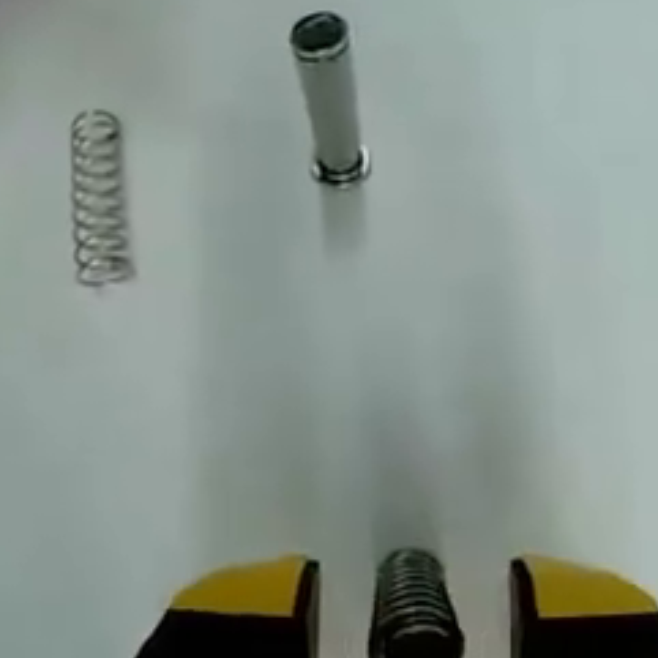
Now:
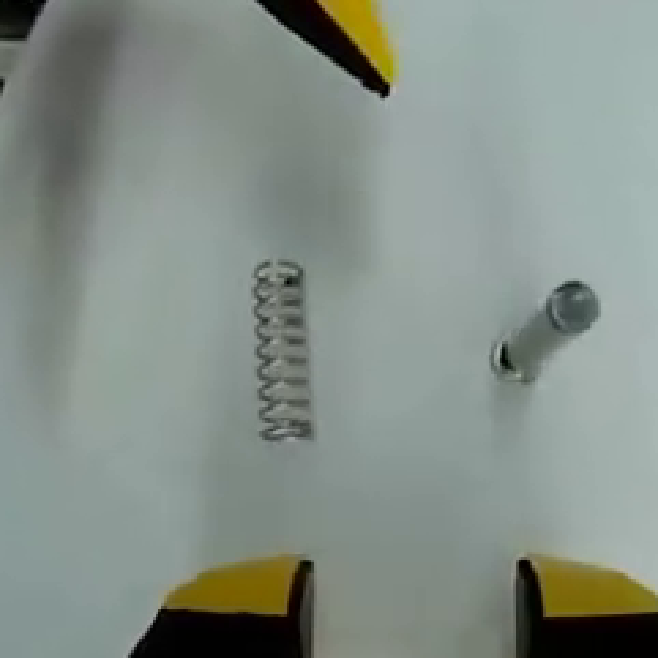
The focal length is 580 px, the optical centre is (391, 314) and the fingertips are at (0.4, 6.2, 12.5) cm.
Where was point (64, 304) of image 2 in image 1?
out of view
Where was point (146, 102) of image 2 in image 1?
[9, 36]
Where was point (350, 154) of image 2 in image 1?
[178, 19]
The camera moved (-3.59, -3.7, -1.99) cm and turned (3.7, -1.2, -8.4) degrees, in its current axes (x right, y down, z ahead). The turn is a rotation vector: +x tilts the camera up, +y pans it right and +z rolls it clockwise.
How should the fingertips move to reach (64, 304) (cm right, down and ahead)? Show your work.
Same point in image 1: out of view, so can't triangulate
Depth by eye ≈ 17.6 cm
Right of the camera ≈ -11.2 cm
Down from the camera ≈ -0.3 cm
From the fingertips = (right, down, depth) - fingertips = (-11.2, -0.3, 17.6) - (0.4, 6.2, 12.5) = (-11.6, -6.5, 5.1) cm
Between the fingers? no
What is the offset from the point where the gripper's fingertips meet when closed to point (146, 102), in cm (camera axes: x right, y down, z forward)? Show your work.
Same point in image 1: (9, 36)
Lens distortion: too large to triangulate
Depth by eye ≈ 20.0 cm
Right of the camera ≈ -9.5 cm
Down from the camera ≈ -8.2 cm
From the fingertips = (right, down, depth) - fingertips = (-9.5, -8.2, 20.0) - (0.4, 6.2, 12.5) = (-9.9, -14.4, 7.5) cm
Between the fingers? no
